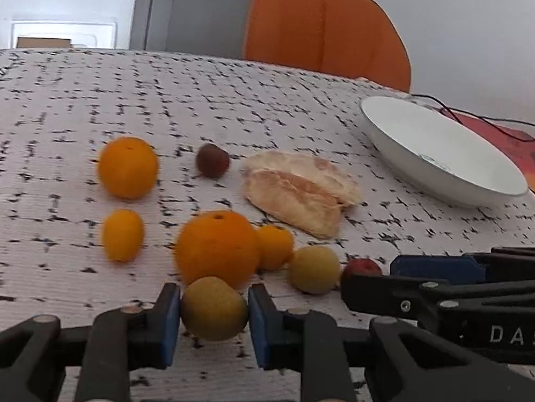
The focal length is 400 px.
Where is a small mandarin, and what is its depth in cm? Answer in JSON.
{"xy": [274, 246], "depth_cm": 20.7}
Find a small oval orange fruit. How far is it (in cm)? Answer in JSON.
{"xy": [123, 235], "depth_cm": 19.2}
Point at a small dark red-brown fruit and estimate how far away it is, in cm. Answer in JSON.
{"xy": [213, 160], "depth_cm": 27.7}
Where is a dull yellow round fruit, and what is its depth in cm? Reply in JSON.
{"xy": [314, 270], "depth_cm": 19.6}
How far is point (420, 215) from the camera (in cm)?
29.6
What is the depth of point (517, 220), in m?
0.33
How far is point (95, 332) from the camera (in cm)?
8.7
